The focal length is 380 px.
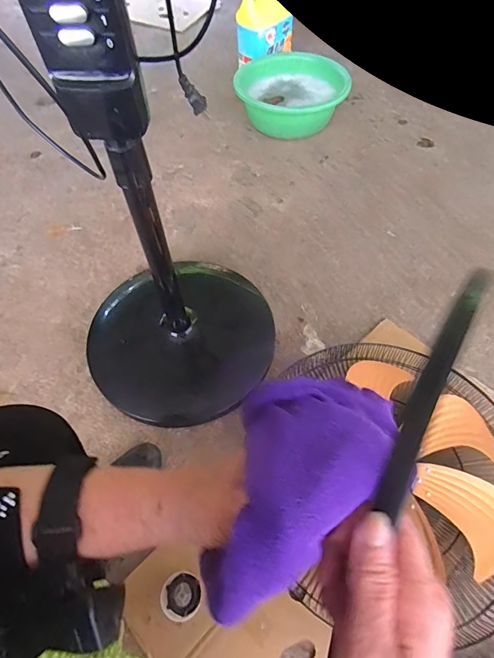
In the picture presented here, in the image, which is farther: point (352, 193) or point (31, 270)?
point (352, 193)

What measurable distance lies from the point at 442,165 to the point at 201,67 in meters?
1.070

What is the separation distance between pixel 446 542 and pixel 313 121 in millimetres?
1228

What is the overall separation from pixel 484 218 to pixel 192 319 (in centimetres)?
90.0

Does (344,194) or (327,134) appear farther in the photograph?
(327,134)

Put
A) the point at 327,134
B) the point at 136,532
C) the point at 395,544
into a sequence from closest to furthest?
1. the point at 395,544
2. the point at 136,532
3. the point at 327,134

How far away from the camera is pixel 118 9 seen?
1.101 feet

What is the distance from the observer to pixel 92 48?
0.360 m

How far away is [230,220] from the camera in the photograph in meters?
1.114

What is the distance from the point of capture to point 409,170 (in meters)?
1.216

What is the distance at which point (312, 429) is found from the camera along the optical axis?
0.692 ft

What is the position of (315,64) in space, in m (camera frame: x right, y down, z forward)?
(0.235, -0.906, 1.292)

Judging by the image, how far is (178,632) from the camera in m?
0.590

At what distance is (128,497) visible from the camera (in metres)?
0.235

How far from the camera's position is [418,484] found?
674 mm

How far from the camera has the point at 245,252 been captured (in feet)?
3.464

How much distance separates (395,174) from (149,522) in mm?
1268

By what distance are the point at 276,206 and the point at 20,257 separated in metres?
0.755

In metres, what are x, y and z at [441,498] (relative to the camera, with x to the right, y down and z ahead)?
(0.340, 0.297, 0.659)

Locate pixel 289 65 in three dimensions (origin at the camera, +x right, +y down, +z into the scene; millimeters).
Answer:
(154, -949, 1356)

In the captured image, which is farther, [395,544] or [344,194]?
[344,194]

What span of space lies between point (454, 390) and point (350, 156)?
846 millimetres

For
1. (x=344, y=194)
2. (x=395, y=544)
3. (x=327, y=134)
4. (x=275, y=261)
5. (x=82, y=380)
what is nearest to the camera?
(x=395, y=544)
